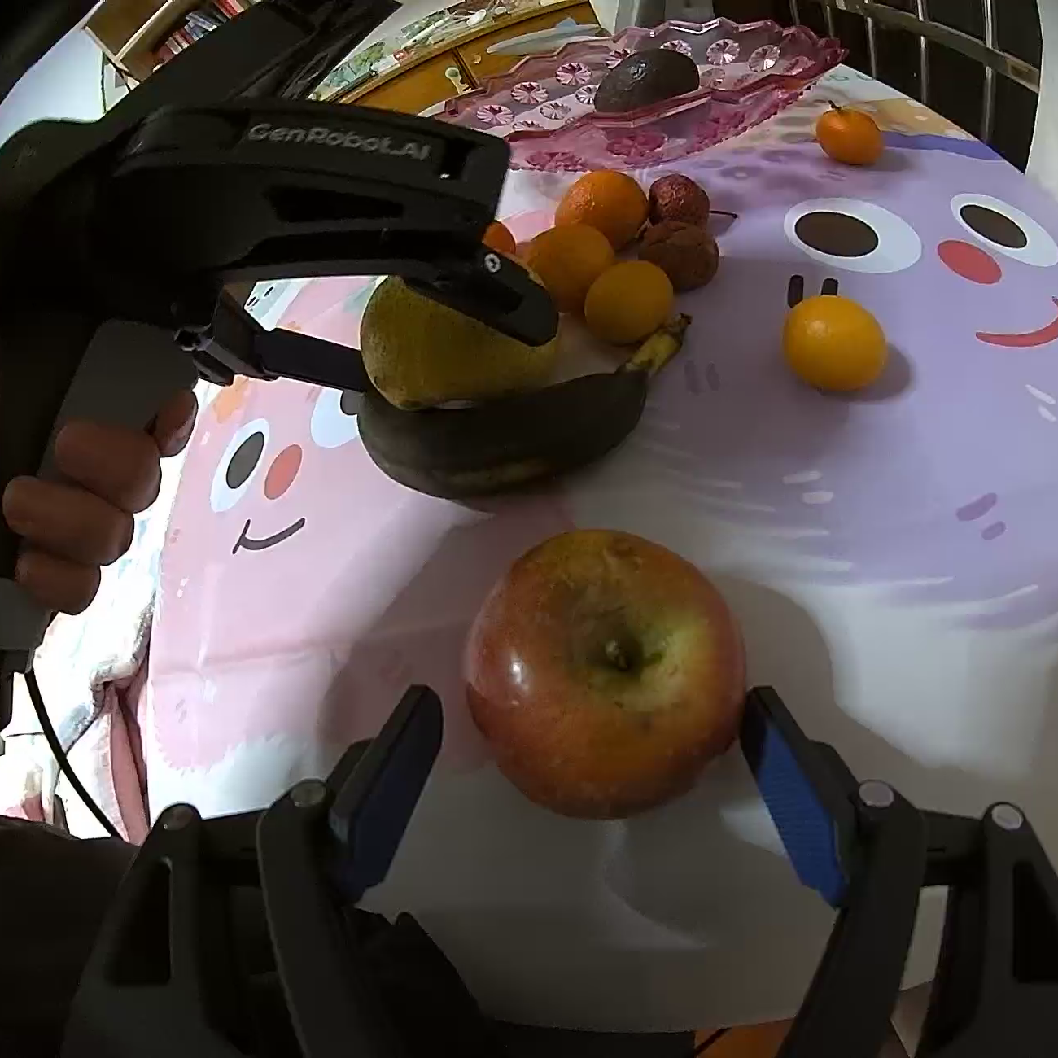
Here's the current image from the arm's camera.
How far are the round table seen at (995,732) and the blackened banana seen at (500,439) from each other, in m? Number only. 0.176
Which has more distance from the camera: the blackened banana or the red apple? blackened banana
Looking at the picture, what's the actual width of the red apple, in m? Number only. 0.058
